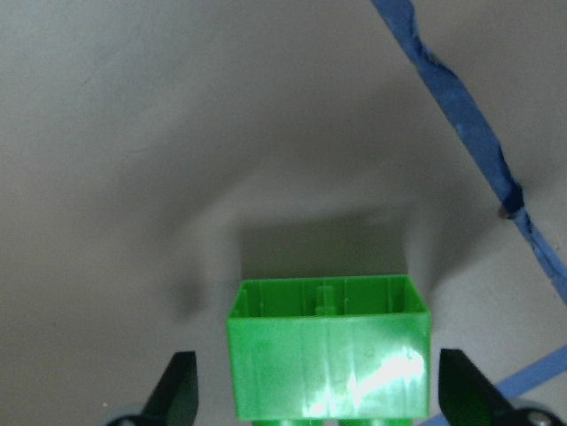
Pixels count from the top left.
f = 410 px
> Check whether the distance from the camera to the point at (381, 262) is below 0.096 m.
no
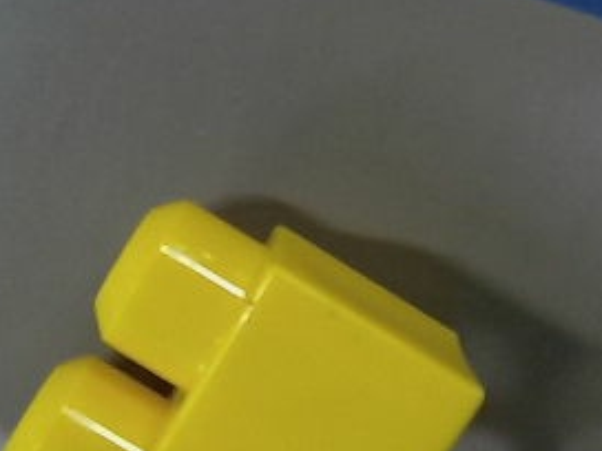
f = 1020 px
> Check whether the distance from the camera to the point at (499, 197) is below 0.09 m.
no
